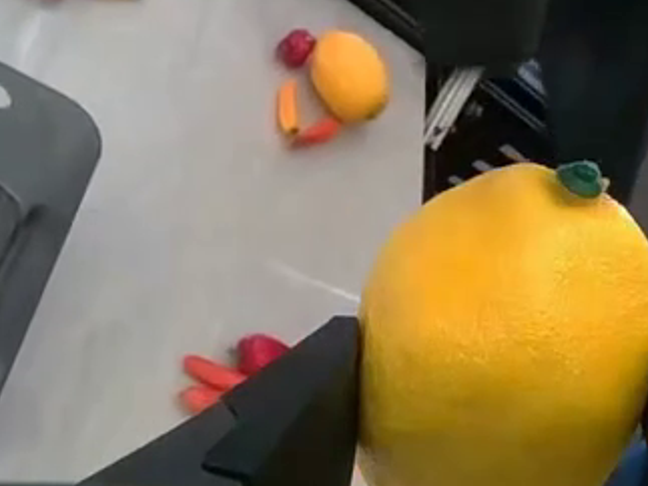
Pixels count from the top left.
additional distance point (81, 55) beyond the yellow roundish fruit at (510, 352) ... 13.8 in
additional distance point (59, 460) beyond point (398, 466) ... 9.6 in
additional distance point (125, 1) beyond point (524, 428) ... 15.1 in
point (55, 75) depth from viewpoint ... 16.4 in
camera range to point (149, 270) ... 15.9 in
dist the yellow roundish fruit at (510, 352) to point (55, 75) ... 15.6 in
